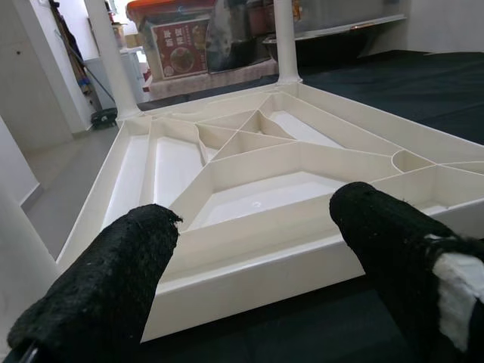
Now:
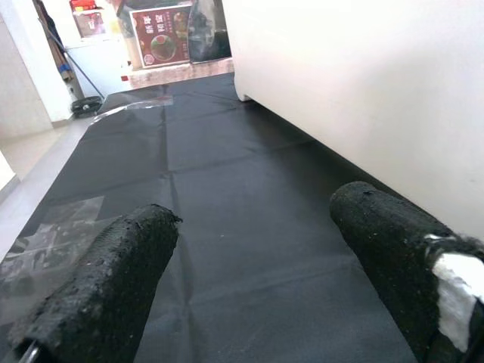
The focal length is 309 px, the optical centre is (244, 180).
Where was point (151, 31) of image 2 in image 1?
[171, 44]
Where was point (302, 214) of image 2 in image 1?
hidden
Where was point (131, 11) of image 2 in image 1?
[152, 26]
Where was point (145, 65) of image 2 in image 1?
[165, 76]
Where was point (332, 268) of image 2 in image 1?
hidden
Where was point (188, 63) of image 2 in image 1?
[206, 74]
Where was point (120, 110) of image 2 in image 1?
hidden
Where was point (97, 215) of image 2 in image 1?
hidden
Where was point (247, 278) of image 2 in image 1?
hidden
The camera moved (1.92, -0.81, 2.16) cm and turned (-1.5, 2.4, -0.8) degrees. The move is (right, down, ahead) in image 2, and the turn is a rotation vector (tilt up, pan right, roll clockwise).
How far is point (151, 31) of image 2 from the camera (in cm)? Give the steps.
Match in image 1: (171, 44)
Lens distortion: small
With the camera's turn undone = (171, 44) rotated by (1.5, -2.4, 0.8) degrees = (158, 32)
Disparity in x = 158 - 151 = 7 px, too small to triangulate
Depth ≈ 107.5 cm
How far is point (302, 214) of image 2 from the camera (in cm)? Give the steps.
Match in image 1: hidden, so can't triangulate
Depth ≈ 25.8 cm
